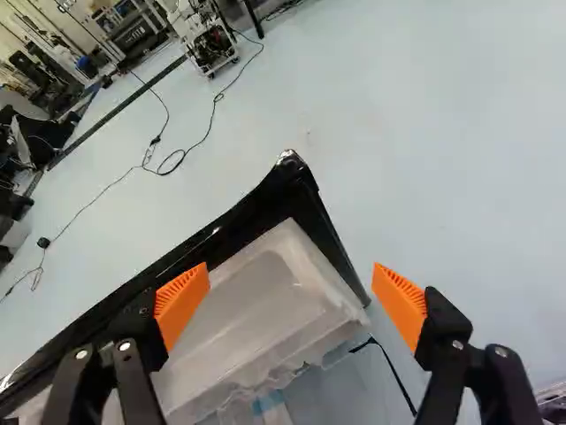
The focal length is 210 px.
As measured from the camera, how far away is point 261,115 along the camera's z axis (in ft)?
5.740

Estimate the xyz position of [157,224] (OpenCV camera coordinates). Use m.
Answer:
(-1.027, 0.022, 1.615)

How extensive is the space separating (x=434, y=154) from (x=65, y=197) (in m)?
3.917

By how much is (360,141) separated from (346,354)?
1.091 meters

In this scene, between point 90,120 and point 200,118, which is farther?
point 90,120

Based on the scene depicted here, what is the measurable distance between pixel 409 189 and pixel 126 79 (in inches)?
226.40

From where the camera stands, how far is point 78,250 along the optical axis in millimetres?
1906

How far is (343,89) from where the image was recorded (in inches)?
59.54

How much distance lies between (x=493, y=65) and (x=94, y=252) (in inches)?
122.57

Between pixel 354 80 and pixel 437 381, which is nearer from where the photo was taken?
pixel 437 381

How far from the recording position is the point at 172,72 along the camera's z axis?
326.2 cm

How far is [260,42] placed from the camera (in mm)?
2480

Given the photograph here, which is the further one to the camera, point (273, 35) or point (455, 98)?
point (273, 35)

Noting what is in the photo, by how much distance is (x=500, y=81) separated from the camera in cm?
107.6

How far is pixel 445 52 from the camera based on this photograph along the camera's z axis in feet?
4.298

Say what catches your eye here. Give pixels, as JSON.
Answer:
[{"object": "fridge door", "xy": [266, 297]}]

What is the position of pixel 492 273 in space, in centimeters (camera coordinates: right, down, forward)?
(72.6, 18.7, 75.3)

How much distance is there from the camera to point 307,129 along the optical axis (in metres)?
1.465
